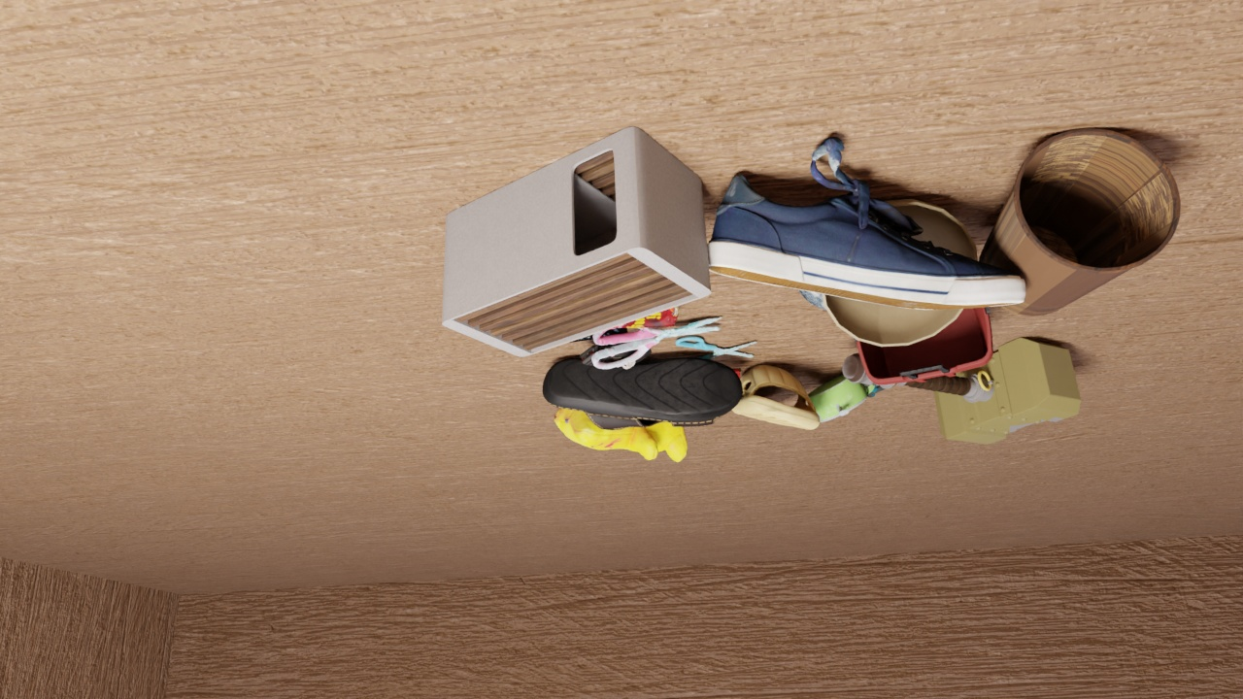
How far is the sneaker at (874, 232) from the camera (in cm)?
81.3
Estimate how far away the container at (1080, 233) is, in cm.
83.1
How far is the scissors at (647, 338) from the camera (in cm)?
111.5
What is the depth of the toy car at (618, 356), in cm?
115.1
